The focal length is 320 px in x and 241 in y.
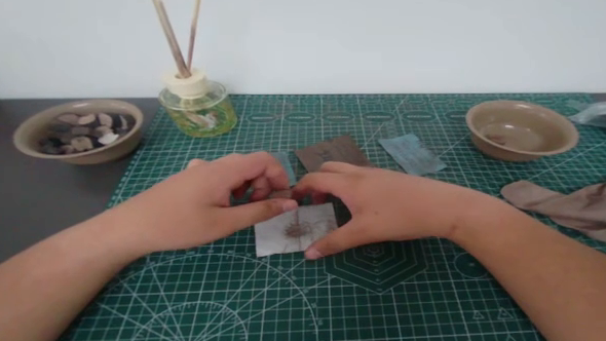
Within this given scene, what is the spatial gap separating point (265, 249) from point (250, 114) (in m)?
0.242

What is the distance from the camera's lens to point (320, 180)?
10.53 inches

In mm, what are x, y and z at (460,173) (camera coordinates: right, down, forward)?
(169, 5, 326)

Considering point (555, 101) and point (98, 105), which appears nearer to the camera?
point (98, 105)

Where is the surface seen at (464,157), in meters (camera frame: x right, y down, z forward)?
(0.184, -0.020, 0.347)

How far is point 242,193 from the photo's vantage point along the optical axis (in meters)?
0.289

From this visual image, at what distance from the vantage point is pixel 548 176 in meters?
0.314

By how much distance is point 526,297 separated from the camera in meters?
0.184

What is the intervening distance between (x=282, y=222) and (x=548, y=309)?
21.7 cm

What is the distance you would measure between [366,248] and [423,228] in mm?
74

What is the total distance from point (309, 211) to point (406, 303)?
13.4cm

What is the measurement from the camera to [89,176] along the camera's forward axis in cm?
38.3

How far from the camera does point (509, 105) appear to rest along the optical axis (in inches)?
13.03

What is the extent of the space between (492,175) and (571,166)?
0.095 meters

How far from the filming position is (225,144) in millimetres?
386

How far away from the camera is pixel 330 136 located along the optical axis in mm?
385

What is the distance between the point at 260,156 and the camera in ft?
0.835

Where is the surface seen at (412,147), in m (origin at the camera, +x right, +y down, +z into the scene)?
(0.127, -0.035, 0.362)

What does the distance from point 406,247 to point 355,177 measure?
96mm
